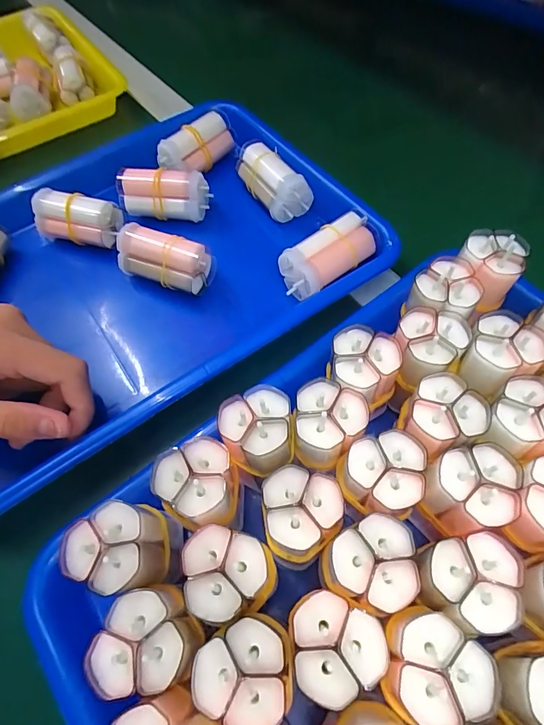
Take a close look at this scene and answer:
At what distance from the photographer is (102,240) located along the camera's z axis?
0.326m

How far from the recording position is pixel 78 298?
0.343 metres

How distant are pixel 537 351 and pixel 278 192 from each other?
21.0cm

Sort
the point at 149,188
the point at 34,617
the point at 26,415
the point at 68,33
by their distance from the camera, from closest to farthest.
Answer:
1. the point at 34,617
2. the point at 26,415
3. the point at 149,188
4. the point at 68,33

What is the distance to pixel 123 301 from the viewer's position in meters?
0.337

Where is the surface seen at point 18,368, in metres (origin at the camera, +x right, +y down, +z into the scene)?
(-0.136, 0.003, 0.228)

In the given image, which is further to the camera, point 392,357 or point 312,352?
point 312,352

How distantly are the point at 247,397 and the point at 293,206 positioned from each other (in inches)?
7.55

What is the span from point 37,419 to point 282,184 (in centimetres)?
23.1

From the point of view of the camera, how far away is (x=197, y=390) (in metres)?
0.254

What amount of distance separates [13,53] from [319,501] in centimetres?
62.1

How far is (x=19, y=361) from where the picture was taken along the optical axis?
227 mm

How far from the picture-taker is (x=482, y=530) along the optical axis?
0.168 m

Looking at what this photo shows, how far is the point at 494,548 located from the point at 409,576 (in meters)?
0.036

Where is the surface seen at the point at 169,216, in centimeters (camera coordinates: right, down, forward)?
(-8.3, -11.8, 34.3)

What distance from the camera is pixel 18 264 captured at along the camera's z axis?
0.346 metres

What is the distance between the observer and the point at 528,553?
165mm

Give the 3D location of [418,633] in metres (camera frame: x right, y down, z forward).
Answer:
(0.053, 0.098, 0.153)

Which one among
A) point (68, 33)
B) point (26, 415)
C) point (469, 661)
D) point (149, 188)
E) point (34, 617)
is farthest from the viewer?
point (68, 33)

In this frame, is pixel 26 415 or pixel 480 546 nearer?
pixel 480 546

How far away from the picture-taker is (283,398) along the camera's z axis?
201mm

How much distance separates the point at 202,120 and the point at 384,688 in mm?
405

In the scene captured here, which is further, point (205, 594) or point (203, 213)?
point (203, 213)
